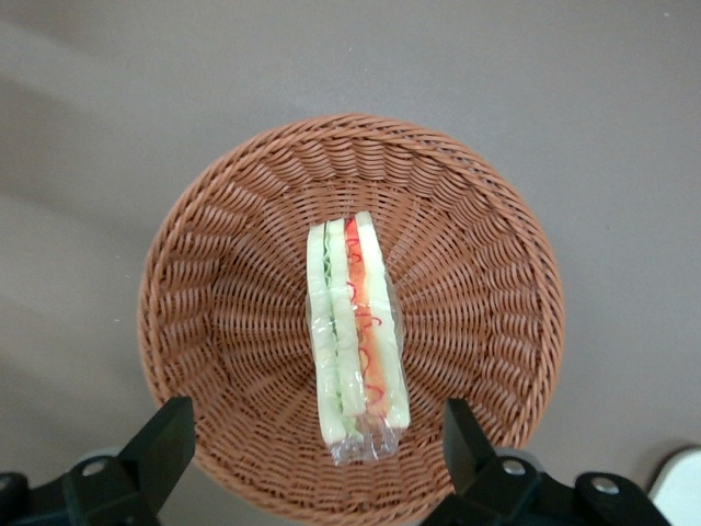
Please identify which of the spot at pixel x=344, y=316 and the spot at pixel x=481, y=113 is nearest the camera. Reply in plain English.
Of the spot at pixel x=481, y=113 and the spot at pixel x=344, y=316, the one nearer the lens is the spot at pixel x=344, y=316.
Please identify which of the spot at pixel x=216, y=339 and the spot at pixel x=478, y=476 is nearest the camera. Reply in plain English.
Of the spot at pixel x=478, y=476 and the spot at pixel x=216, y=339, the one nearer the lens is the spot at pixel x=478, y=476.
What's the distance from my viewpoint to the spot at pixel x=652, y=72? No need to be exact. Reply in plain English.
By my estimate, the spot at pixel x=652, y=72 is 32 cm from the camera.
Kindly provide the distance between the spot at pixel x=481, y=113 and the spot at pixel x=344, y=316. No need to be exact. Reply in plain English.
The direct distance between the spot at pixel x=481, y=113 and the spot at pixel x=344, y=316 works out to 19 cm.
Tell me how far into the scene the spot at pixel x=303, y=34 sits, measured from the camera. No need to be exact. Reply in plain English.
The spot at pixel x=303, y=34 sits 32 cm from the camera.
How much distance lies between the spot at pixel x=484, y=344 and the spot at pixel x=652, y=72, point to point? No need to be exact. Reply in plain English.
The spot at pixel x=484, y=344 and the spot at pixel x=652, y=72 are 24 cm apart.
